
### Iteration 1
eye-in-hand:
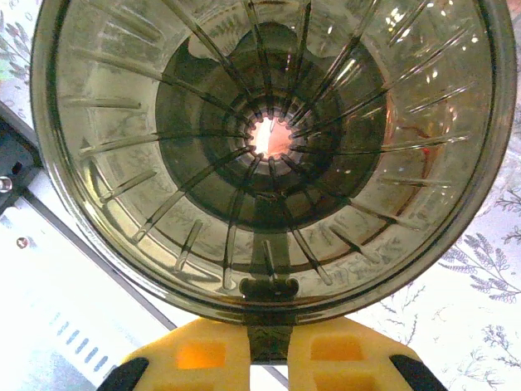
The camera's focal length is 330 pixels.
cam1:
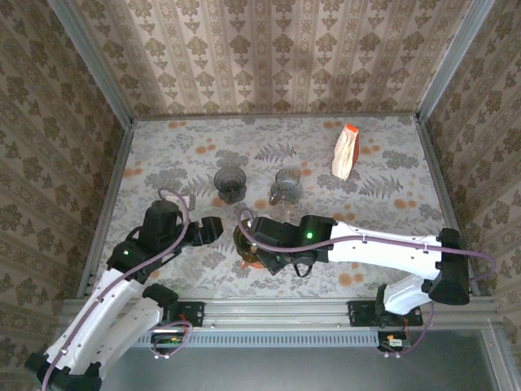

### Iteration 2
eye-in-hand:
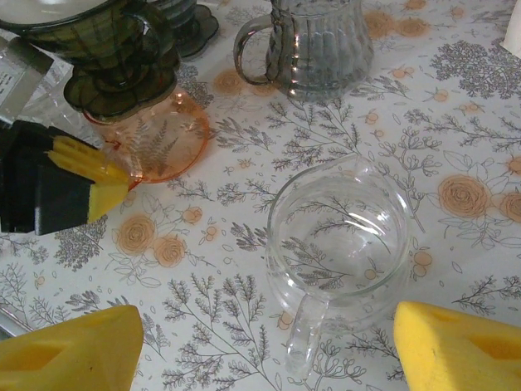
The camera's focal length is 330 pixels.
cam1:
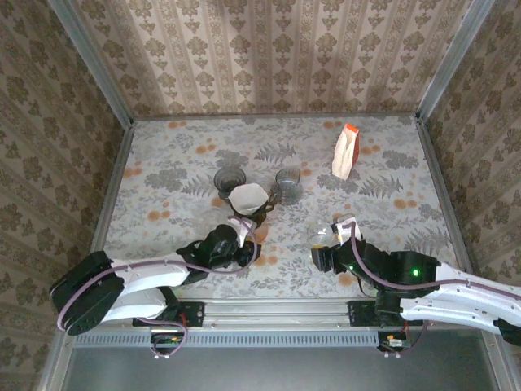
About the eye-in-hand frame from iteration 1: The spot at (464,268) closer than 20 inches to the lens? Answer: yes
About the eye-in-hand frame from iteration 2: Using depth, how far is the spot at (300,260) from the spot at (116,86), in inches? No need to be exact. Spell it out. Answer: eight inches
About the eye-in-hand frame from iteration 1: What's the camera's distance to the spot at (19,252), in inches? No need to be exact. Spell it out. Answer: eleven inches
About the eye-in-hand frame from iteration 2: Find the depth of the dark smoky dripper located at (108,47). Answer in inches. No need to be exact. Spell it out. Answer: eight inches
